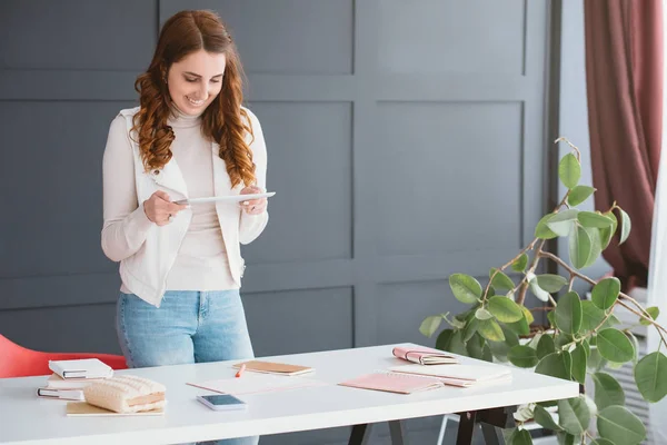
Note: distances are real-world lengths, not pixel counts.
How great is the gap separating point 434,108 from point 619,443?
178cm

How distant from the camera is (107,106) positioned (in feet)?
12.1

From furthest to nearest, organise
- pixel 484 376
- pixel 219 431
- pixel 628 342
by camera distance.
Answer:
pixel 628 342
pixel 484 376
pixel 219 431

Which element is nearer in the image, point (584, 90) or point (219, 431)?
point (219, 431)

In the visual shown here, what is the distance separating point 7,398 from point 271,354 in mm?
1943

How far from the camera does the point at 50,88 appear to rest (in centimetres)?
358

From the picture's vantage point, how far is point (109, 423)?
6.20 feet

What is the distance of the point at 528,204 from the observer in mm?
4445

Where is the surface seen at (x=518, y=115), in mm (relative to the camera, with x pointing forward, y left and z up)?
(4422, -834, 484)

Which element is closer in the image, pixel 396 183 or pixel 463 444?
pixel 463 444

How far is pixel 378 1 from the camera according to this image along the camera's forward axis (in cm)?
410

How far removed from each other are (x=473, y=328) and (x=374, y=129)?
1.19m

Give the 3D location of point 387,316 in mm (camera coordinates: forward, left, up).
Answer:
(4223, -232, -404)

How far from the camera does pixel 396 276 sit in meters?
4.21

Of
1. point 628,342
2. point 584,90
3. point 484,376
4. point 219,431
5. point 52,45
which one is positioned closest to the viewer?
point 219,431

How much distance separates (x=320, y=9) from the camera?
13.1ft

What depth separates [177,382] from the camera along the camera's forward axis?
2291 mm

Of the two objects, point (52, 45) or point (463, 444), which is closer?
point (463, 444)

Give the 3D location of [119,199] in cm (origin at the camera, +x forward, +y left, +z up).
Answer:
(256, 56, 6)

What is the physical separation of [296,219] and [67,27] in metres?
1.17

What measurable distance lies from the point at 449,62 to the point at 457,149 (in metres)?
0.38

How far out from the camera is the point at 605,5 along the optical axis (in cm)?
420

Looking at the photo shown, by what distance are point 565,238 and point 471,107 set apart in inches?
29.5
